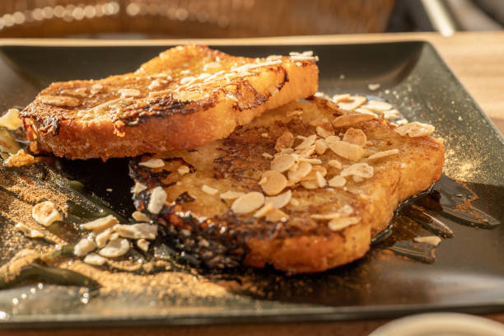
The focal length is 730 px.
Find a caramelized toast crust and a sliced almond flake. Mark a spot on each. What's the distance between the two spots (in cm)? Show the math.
Caramelized toast crust: at (313, 197), depth ≈ 26.2 cm
Sliced almond flake: at (137, 231), depth ≈ 26.3 cm
Gap across the image ≈ 6.5 cm
Depth gap = 26.3 − 26.2 = 0.1 cm
Distance = √(gap across the image² + depth gap²) = √(6.5² + 0.1²) = 6.5 cm
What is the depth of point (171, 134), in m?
0.278
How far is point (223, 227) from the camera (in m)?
0.248
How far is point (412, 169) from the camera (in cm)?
28.0
